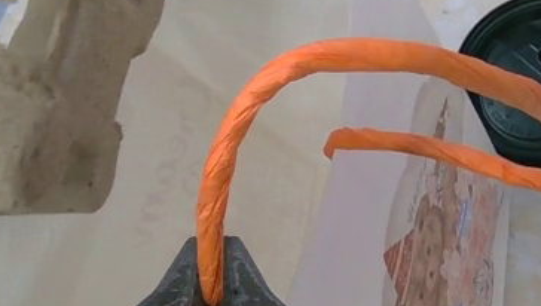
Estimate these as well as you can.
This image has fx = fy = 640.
The z-distance from the camera to the spot at column 534, row 11 is 371 mm.
The spot at column 514, row 262 and the spot at column 9, row 88 differ in depth, and the closer of them is the spot at column 9, row 88.
From the viewpoint of this photo, the spot at column 34, row 141 is 102 mm away.
Out of the spot at column 526, row 247 and the spot at column 31, row 193, closest to the camera is the spot at column 31, row 193.
The spot at column 526, row 272 is at a depth of 382 mm.
